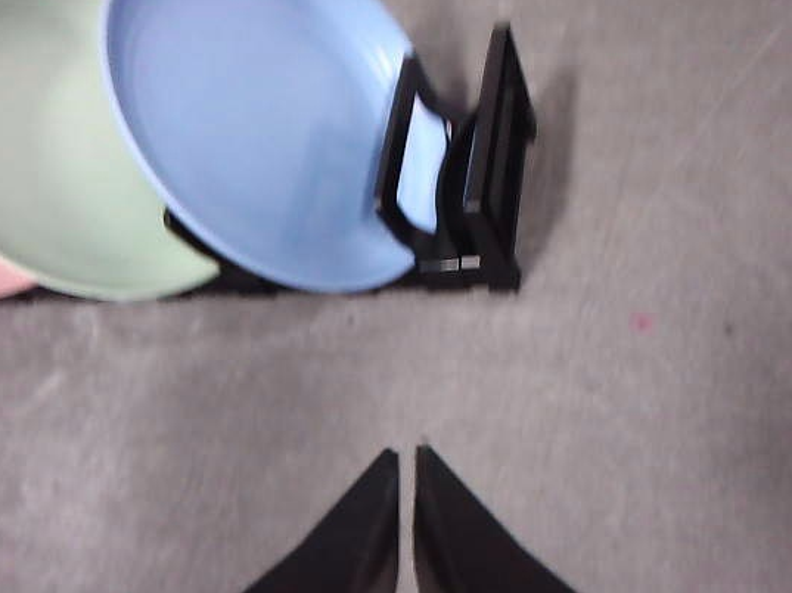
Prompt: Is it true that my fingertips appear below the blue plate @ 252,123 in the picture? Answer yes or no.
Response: yes

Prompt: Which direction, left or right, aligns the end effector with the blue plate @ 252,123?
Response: left

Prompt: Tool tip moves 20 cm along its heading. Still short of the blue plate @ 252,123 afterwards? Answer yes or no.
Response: yes

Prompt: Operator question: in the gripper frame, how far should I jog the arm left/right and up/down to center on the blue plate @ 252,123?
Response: 7.8 cm to the left, then 3.8 cm up

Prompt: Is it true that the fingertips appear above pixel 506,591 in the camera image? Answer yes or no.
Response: yes

